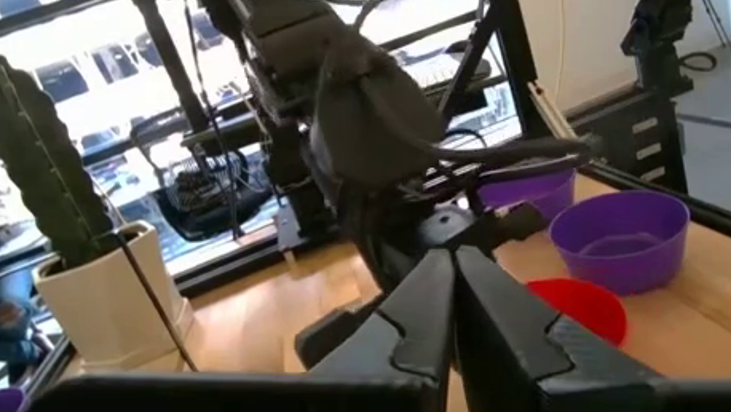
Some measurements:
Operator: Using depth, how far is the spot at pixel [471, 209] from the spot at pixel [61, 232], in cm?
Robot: 48.1
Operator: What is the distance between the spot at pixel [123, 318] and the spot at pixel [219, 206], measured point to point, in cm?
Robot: 228.8
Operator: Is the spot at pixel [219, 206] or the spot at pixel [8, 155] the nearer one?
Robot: spot at pixel [8, 155]
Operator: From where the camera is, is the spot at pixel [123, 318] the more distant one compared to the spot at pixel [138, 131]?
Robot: No
